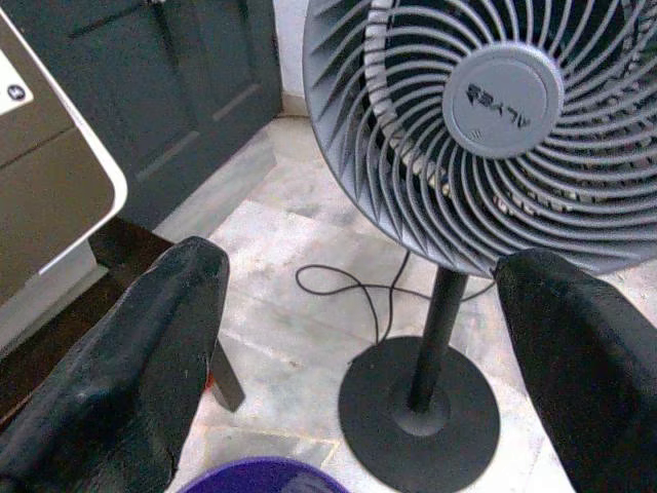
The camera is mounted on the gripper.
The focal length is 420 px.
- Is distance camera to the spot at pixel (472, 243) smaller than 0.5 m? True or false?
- true
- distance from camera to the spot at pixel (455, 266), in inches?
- around 11.6 in
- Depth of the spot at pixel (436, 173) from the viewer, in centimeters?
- around 27.5 cm
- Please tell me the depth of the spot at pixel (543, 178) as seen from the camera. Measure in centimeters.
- around 23.7 cm
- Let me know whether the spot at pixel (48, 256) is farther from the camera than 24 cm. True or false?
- true
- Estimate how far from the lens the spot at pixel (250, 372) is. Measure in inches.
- around 33.1 in
